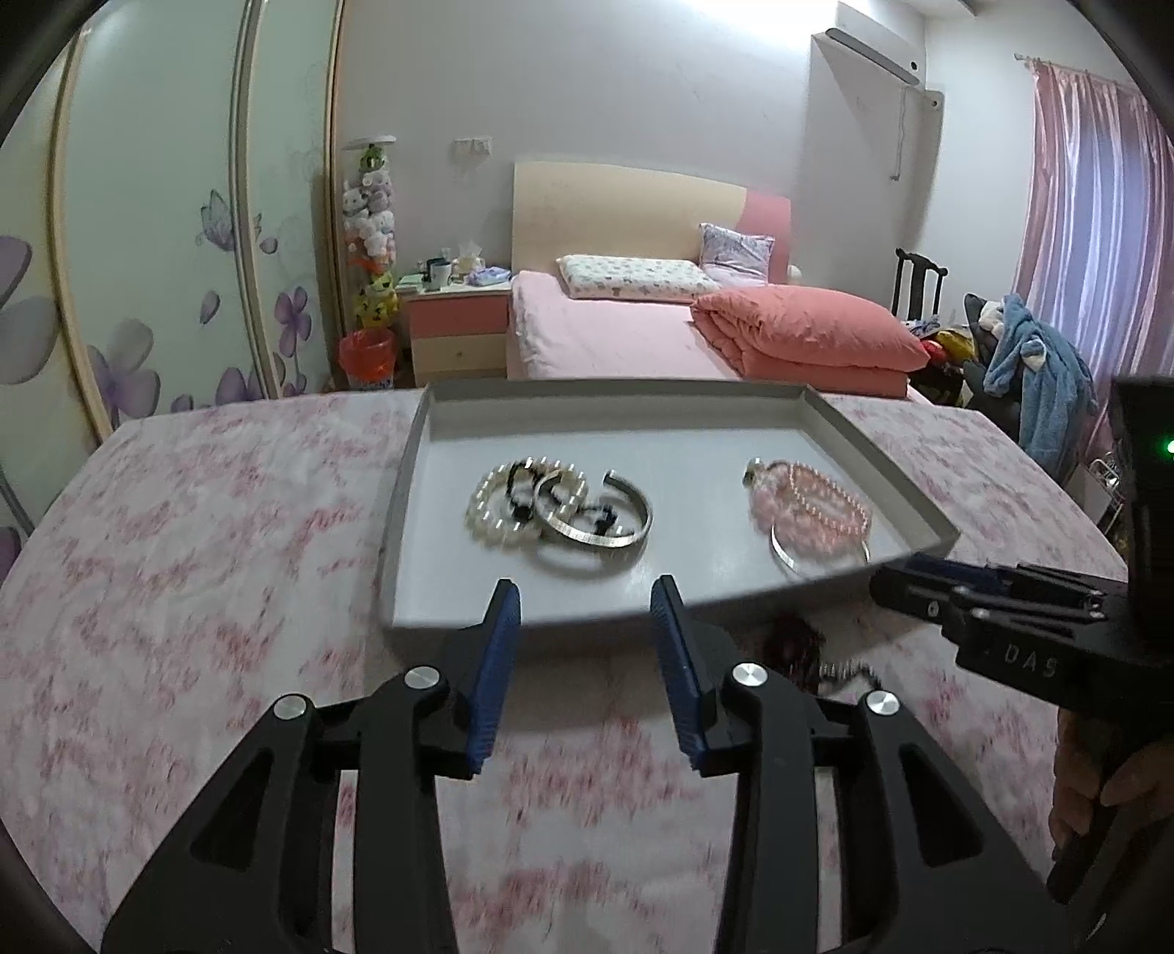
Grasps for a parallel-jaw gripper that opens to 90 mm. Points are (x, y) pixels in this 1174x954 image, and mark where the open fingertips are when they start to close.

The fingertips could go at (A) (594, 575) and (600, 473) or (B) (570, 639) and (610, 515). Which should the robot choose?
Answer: A

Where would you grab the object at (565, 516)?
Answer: [[560, 556], [592, 474]]

